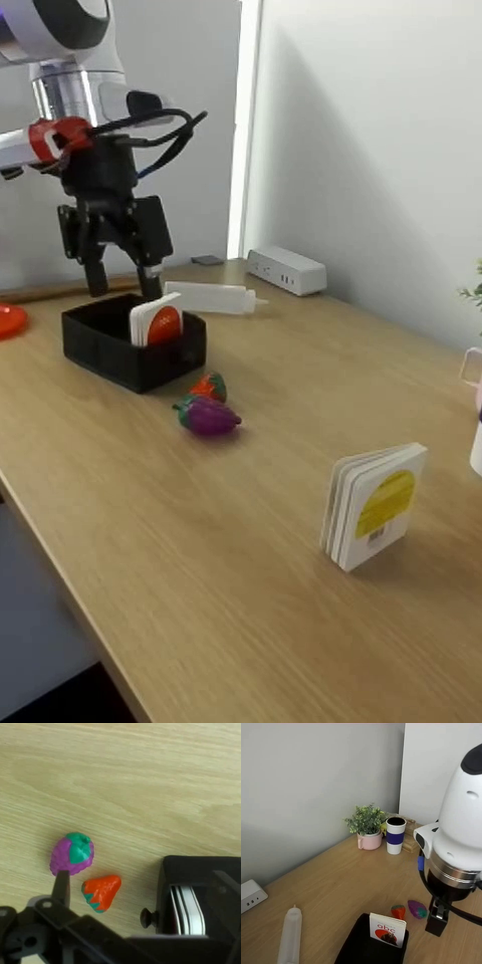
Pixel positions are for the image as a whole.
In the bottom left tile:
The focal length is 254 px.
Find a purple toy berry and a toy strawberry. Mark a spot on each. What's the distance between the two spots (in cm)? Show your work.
Purple toy berry: at (62, 858), depth ≈ 29.5 cm
Toy strawberry: at (102, 892), depth ≈ 31.0 cm
Difference in the image plane ≈ 6.3 cm
Depth difference = 31.0 - 29.5 = 1.5 cm
Total distance = sqrt(difference in the image plane^2 + depth difference^2) = sqrt(6.3^2 + 1.5^2) = 6.5 cm
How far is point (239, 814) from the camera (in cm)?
27.6
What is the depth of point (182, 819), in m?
0.291
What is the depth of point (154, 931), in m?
0.357
